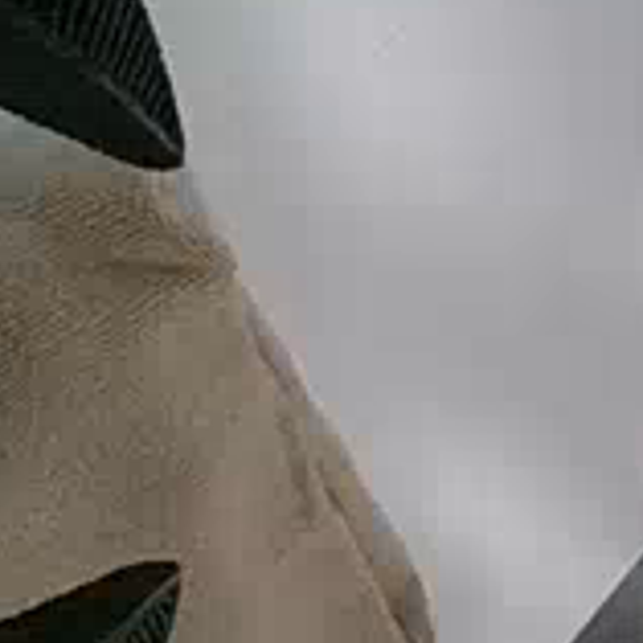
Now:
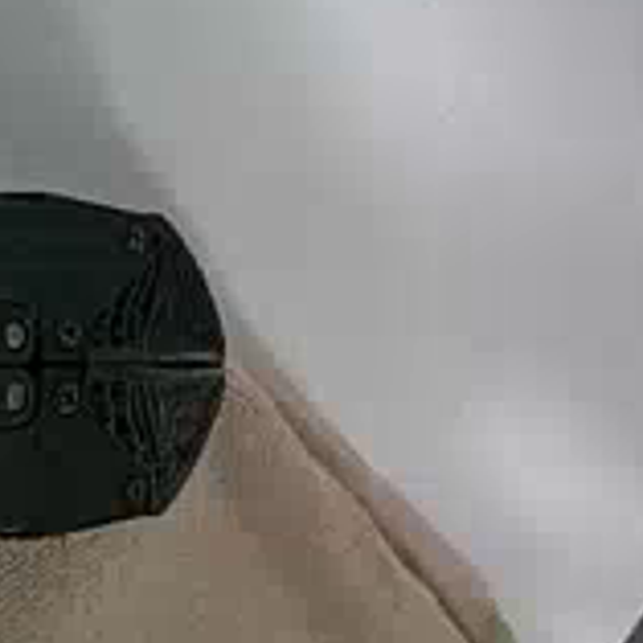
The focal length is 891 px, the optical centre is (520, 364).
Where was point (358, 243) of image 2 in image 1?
[318, 259]
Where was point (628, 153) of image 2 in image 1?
[576, 202]
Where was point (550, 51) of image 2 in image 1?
[507, 104]
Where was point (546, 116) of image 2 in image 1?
[500, 162]
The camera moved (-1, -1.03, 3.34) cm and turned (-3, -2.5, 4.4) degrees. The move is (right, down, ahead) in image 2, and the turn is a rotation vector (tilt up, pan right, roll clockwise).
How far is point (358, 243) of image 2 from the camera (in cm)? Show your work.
In image 1: (318, 259)
Lens distortion: small
Corrected for the turn = (318, 259) rotated by (3, 2.5, -4.4) degrees = (348, 227)
Disparity in y = 227 - 243 = -16 px
Pixels from centre = 227 - 364 = -137 px
Depth = (focal length * move down - pixels from centre * move ahead) / disparity = (891 * (-1.03) - (-137) * 3.34) / (-16) = (-917.73 - (-457.58)) / (-16) = -460.15 / (-16) = 28.8 cm
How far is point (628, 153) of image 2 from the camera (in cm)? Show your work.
In image 1: (576, 202)
Lens distortion: small
Corrected for the turn = (576, 202) rotated by (3, 2.5, -4.4) degrees = (601, 147)
Disparity in x = 601 - 628 = -27 px
Pixels from centre = 601 - 520 = 81 px
Depth = (focal length * move right - pixels from centre * move ahead) / disparity = (891 * (-1) - 81 * 3.34) / (-27) = (-891 - 270.54) / (-27) = -1161.54 / (-27) = 43.0 cm
